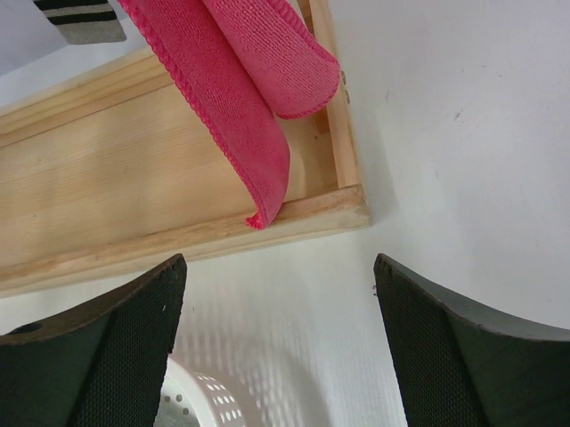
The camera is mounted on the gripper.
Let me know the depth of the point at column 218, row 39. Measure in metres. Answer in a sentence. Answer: The distance from the camera to the point at column 218, row 39 is 0.149 m.
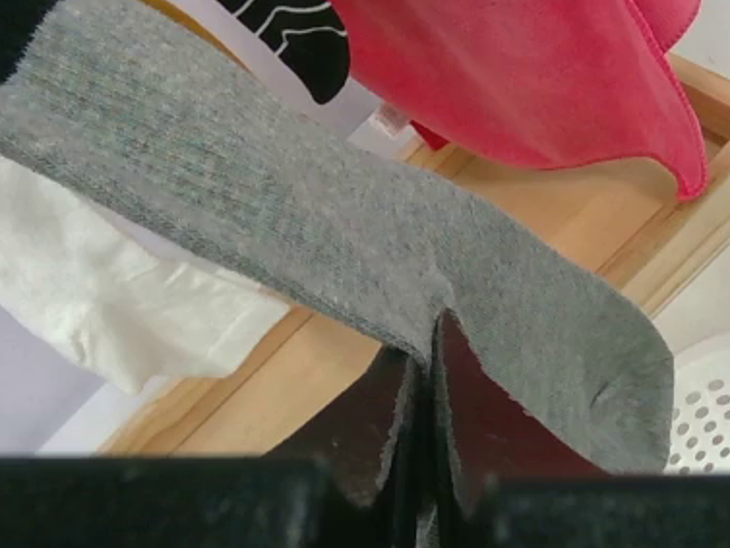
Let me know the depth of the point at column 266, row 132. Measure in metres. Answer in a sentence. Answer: The distance from the camera to the point at column 266, row 132 is 0.130 m.
